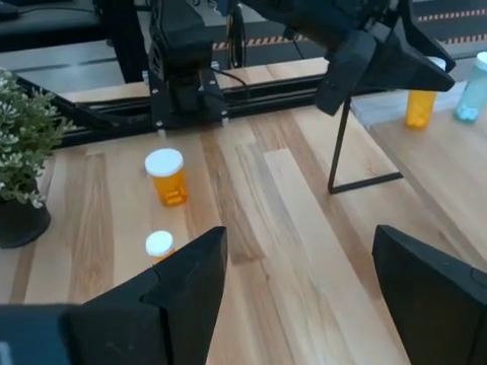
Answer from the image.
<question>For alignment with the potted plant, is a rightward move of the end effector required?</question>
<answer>No</answer>
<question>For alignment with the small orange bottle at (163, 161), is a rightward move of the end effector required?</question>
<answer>No</answer>
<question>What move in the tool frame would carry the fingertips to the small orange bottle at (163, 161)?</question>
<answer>Left by 14.6 cm, down by 6.0 cm and forward by 29.4 cm</answer>
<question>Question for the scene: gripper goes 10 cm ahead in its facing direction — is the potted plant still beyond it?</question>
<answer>Yes</answer>
